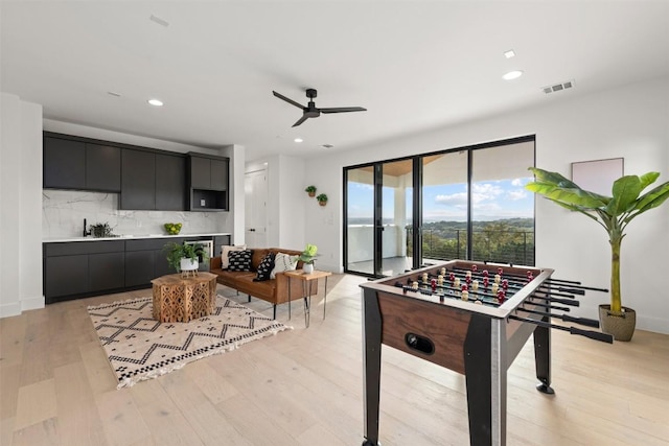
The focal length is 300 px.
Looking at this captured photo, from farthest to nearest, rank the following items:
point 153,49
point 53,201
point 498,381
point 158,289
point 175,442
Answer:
point 53,201 → point 158,289 → point 153,49 → point 175,442 → point 498,381

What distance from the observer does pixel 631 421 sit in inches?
71.6

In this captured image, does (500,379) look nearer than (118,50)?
Yes

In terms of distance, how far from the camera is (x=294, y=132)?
16.8 ft

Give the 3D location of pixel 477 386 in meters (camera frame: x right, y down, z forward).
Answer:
(0.59, 0.67, 1.21)

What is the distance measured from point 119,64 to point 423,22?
282 cm

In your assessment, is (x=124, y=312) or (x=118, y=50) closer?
(x=118, y=50)

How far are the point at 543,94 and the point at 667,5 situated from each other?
1439 mm

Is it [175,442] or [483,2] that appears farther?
[483,2]

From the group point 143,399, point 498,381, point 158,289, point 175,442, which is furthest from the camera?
point 158,289

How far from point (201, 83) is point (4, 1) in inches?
57.0

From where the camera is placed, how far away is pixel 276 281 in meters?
3.51

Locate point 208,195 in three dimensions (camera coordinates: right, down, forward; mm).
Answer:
(-2667, -576, 6258)

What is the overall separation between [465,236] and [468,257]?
13.2 inches

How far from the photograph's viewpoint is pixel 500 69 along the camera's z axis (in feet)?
9.55

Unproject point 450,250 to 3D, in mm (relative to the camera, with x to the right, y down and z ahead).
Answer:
(1942, 457, 4969)

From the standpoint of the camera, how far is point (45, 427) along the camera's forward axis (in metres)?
1.75

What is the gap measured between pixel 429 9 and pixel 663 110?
2.96m

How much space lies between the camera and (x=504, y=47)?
255cm

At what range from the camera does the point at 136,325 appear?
10.8 ft

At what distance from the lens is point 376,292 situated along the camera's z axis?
158 cm

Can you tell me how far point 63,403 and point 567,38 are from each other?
4.60 m

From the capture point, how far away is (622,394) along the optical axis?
209 cm
